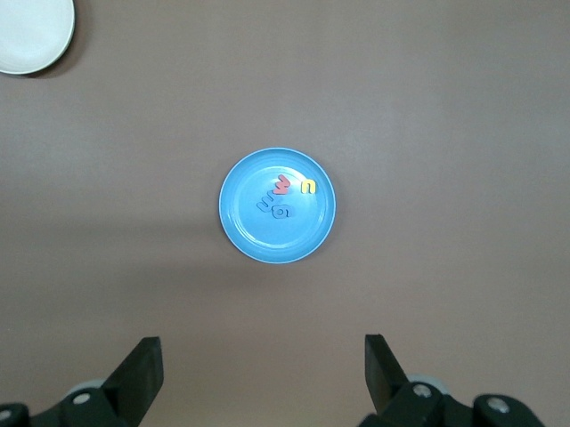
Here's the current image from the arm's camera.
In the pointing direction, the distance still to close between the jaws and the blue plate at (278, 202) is 18 in.
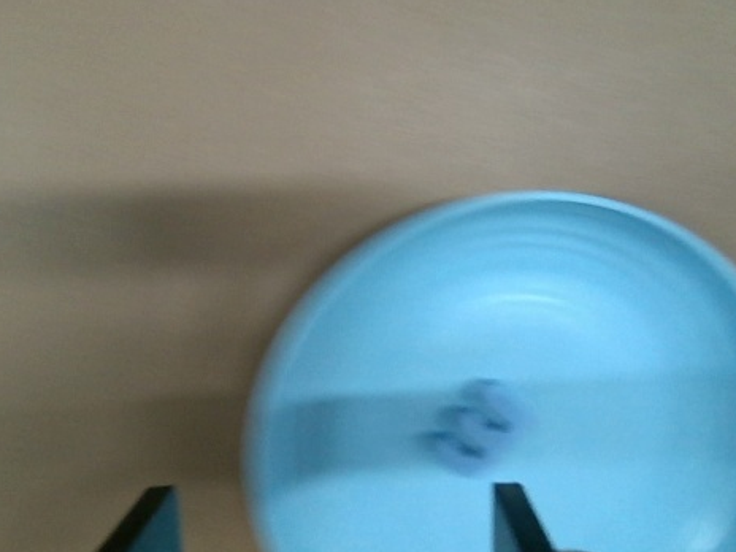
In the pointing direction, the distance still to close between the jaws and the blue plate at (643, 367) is 3 in.
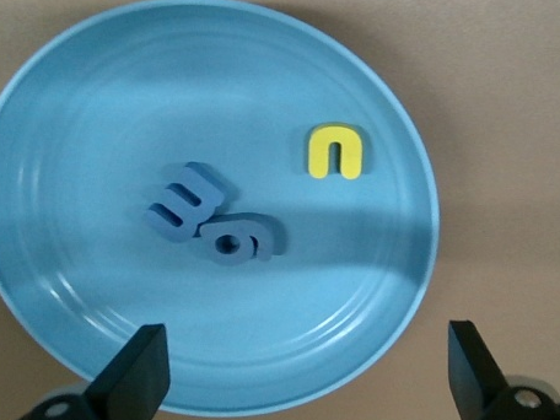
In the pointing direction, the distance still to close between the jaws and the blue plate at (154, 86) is 2 in.
